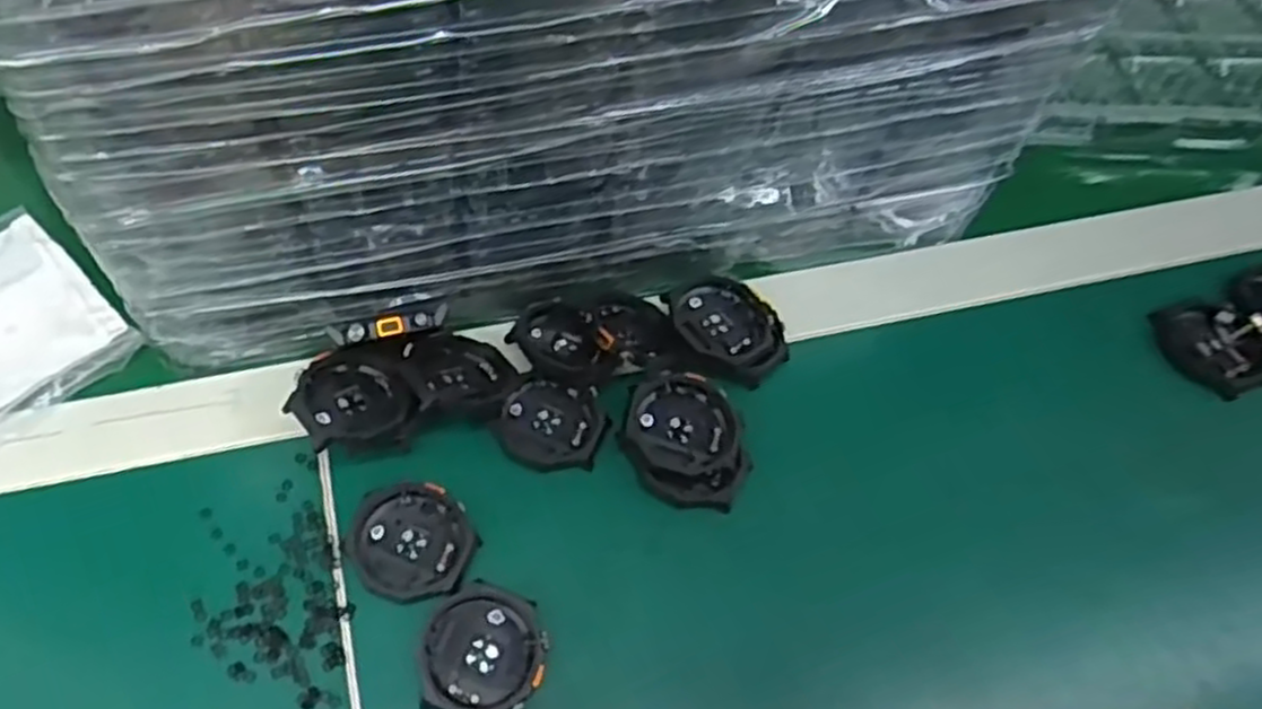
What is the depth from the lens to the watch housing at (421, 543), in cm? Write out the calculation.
Opposite edges: (346, 543), (480, 543)
Real span across the line of sight ≈ 5.6 cm
Span in the image = 480 − 346 = 134 px
Focal length ≈ 870 px
Depth = focal length × real span / span in the image = 870 × 5.6 / 134 = 36.4 cm
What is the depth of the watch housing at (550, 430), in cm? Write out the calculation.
Opposite edges: (492, 424), (610, 425)
Real span across the line of sight ≈ 5.4 cm
Span in the image = √((610 − 492)² + (425 − 424)²) = 118 px
Depth = focal length × real span / span in the image = 870 × 5.4 / 118 = 39.8 cm
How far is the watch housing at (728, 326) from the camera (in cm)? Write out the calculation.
Opposite edges: (695, 283), (757, 387)
Real span across the line of sight ≈ 5.8 cm
Span in the image = √((757 − 695)² + (387 − 283)²) = 121 px
Depth = focal length × real span / span in the image = 870 × 5.8 / 121 = 41.7 cm
